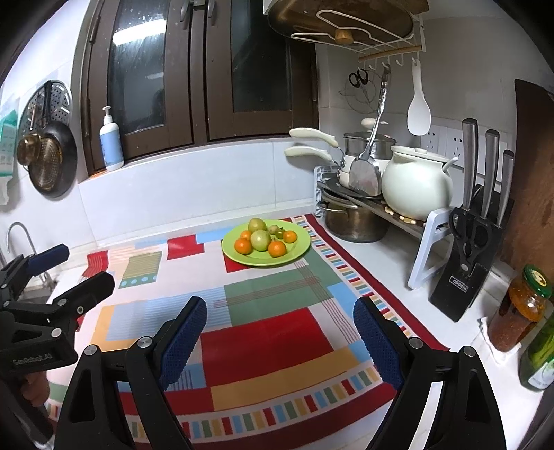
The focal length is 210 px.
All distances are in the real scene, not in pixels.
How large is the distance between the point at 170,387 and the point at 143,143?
0.60 metres

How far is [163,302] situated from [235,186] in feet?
1.19

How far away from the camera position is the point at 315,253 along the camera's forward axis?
0.51 m

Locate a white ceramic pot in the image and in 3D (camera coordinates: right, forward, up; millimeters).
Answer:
(415, 183), at (237, 310, 95)

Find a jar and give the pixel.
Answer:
(519, 307)

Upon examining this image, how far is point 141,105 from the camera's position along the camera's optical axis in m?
0.43

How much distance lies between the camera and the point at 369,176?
429 mm

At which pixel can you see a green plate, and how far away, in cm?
[301, 250], 48.8 cm

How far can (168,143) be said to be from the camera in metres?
0.51

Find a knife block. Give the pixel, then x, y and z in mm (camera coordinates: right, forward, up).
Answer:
[456,299], at (316, 274, -111)

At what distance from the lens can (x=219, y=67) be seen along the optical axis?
451mm

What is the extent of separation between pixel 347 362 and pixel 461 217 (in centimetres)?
26.4

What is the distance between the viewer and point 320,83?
0.55 m

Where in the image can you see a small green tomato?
(279, 233)

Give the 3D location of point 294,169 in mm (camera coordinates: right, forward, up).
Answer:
(42, 616, 203)

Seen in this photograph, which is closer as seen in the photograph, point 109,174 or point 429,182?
point 429,182

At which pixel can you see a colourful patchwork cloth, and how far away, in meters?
[270,332], 0.313 meters

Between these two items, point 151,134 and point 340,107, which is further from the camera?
point 340,107

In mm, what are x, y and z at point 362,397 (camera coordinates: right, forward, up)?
(105, 203, -205)

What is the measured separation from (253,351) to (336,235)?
387mm

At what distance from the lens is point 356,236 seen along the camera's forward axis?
0.53 meters

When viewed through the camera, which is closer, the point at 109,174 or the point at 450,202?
the point at 450,202

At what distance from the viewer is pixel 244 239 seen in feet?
1.63
